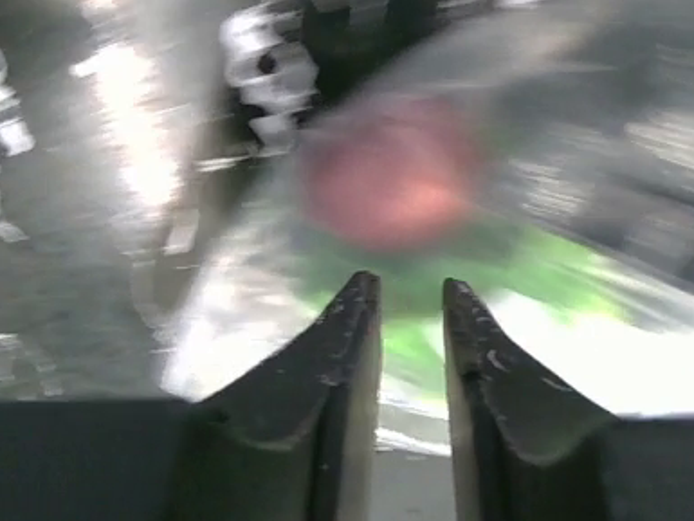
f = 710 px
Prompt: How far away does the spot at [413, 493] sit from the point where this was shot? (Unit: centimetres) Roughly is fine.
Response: 42 centimetres.

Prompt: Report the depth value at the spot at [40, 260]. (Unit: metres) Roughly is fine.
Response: 0.26 metres.

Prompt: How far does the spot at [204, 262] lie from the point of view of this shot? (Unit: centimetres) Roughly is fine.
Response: 29 centimetres.

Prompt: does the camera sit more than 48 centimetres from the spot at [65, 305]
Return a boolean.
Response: False

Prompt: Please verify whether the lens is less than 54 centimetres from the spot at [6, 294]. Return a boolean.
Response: True

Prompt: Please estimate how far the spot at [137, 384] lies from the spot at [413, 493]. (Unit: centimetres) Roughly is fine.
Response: 19 centimetres.

